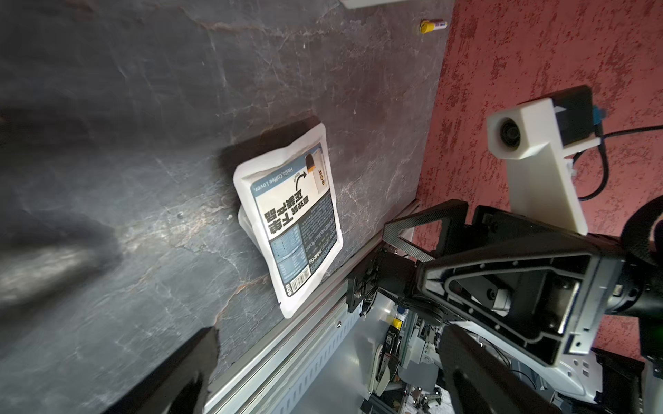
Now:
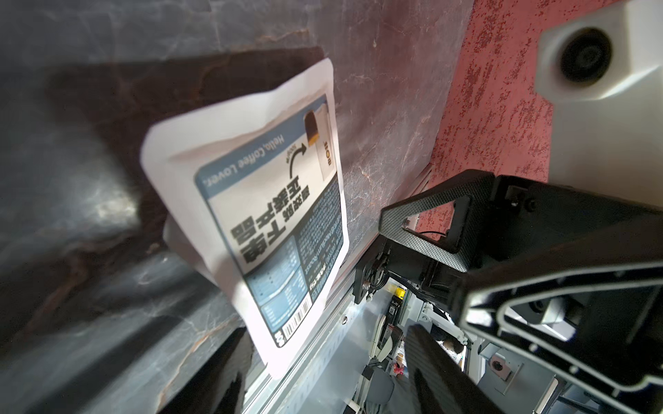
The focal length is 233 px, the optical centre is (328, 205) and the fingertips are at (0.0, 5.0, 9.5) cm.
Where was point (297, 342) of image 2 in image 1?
[300, 300]
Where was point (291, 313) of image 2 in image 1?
[296, 274]
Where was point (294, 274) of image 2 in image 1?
[298, 248]
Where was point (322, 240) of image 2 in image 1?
[318, 232]
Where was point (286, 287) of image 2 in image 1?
[293, 255]
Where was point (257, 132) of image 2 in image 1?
[279, 166]
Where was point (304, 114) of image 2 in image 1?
[305, 155]
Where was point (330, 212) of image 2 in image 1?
[324, 215]
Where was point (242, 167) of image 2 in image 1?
[271, 183]
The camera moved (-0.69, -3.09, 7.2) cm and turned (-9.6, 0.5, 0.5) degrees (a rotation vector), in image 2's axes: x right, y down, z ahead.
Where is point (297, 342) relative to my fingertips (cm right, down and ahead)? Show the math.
Match in image 1: (300, 300)
Lens distortion: small
With the camera's turn undone = (300, 300) rotated by (9.6, -0.5, -0.5) degrees = (300, 257)
Shift in y = 257 - 342 = -85 px
Pixels from centre = 257 - 205 = 52 px
Depth = (focal length * move down - pixels from centre * move ahead) / shift = (233 * (-3.09) - 52 * 7.2) / (-85) = (-719.97 - 374.4) / (-85) = -1094.37 / (-85) = 12.9 cm
Right of the camera ~ -1.7 cm
Down from the camera ~ 7.2 cm
From the fingertips = (right, down, depth) - fingertips = (-1.7, 7.2, 12.9) - (0.0, 5.0, 9.5) = (-1.7, 2.2, 3.4) cm
Would the fingertips close on that exact spot? no
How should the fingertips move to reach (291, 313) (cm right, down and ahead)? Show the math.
Match in image 1: (296, 274)
Lens distortion: small
With the camera's turn undone = (296, 274) rotated by (9.6, -0.5, -0.5) degrees = (295, 234)
Shift in y = 234 - 313 = -79 px
Pixels from centre = 234 - 205 = 29 px
Depth = (focal length * move down - pixels from centre * move ahead) / shift = (233 * (-3.09) - 29 * 7.2) / (-79) = (-719.97 - 208.8) / (-79) = -928.77 / (-79) = 11.8 cm
Right of the camera ~ -1.9 cm
Down from the camera ~ 5.1 cm
From the fingertips = (right, down, depth) - fingertips = (-1.9, 5.1, 11.8) - (0.0, 5.0, 9.5) = (-1.9, 0.1, 2.3) cm
Would the fingertips close on that exact spot? no
